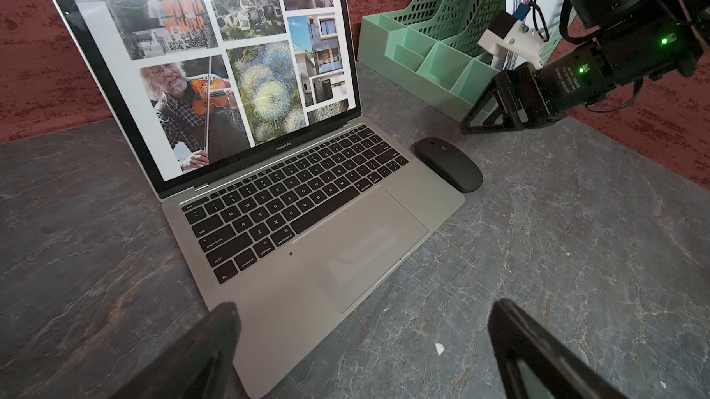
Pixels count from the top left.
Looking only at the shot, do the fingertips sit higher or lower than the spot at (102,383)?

The fingertips are higher in the shot.

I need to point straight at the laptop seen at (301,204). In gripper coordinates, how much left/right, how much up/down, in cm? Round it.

It's 8 centimeters left and 9 centimeters down.

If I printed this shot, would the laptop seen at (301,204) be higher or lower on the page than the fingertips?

In the shot, the laptop seen at (301,204) appears higher than the fingertips.

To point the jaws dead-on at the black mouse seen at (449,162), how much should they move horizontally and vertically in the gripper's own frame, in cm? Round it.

Shift 13 centimeters right and 9 centimeters down.

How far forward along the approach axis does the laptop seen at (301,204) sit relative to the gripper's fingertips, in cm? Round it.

Around 20 centimeters to go.

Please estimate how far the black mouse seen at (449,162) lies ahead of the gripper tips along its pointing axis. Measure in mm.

299 millimeters in the pointing direction.

